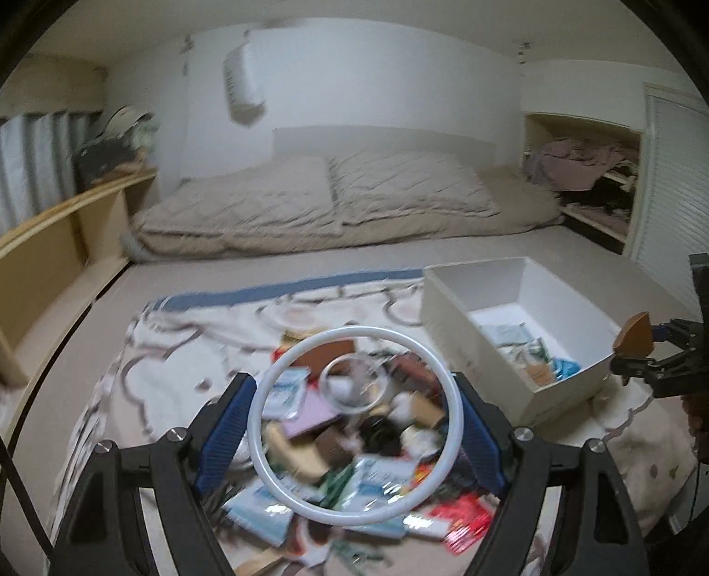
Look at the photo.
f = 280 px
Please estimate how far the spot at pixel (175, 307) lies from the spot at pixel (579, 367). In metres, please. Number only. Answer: 0.776
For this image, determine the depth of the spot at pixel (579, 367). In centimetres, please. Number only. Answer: 35.8
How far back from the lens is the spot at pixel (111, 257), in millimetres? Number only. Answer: 718
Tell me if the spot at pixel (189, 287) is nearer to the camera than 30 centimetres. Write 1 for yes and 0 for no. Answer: 0
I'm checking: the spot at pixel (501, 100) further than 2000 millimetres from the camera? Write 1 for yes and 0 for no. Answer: 0
